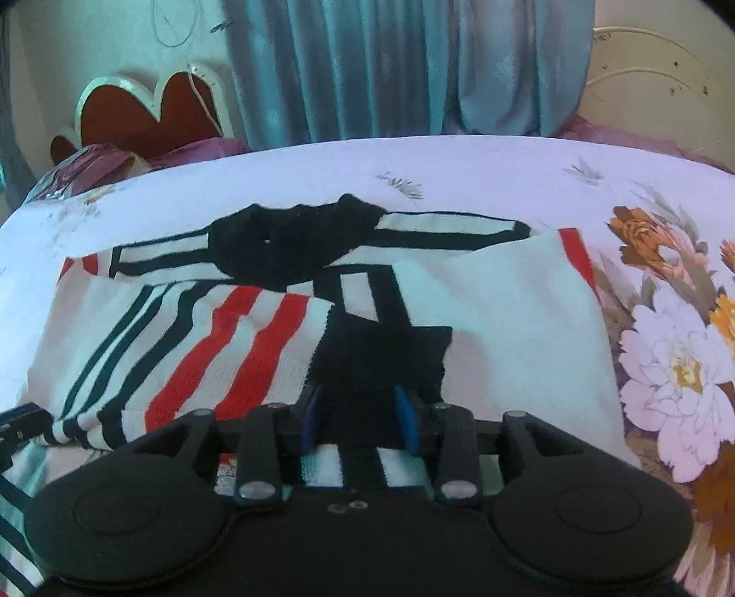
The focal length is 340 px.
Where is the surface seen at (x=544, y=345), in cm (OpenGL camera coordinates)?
(9.8, -1.7, -16.6)

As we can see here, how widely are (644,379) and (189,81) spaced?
177.1 centimetres

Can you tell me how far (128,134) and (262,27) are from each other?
3.022 feet

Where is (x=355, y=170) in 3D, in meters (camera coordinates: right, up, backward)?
(-0.006, 0.156, -0.351)

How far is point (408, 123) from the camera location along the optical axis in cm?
124.8

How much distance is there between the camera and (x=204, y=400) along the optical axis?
0.16 meters

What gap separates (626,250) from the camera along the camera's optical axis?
0.23m

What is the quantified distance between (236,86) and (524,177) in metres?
1.38

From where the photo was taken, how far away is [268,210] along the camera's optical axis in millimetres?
303

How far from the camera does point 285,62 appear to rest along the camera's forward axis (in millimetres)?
1091

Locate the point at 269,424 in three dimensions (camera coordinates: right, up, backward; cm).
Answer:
(-2.5, -3.0, -8.6)

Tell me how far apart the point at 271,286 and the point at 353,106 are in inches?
50.26

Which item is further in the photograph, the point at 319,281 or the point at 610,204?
the point at 610,204

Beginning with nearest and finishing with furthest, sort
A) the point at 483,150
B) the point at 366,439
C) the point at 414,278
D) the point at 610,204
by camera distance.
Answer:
the point at 366,439
the point at 414,278
the point at 610,204
the point at 483,150

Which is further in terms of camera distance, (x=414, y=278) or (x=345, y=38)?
(x=345, y=38)

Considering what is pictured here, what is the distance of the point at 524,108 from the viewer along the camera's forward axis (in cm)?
104.2

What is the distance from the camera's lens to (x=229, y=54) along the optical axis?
1046 mm

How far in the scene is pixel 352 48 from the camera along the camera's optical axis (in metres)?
1.03

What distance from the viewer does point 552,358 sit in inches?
6.26

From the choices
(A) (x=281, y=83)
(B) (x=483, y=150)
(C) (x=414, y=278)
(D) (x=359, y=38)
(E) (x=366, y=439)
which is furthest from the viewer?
(A) (x=281, y=83)

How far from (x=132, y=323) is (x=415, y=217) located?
0.24m

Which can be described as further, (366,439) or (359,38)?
(359,38)

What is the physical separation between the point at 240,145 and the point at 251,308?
1.48 meters
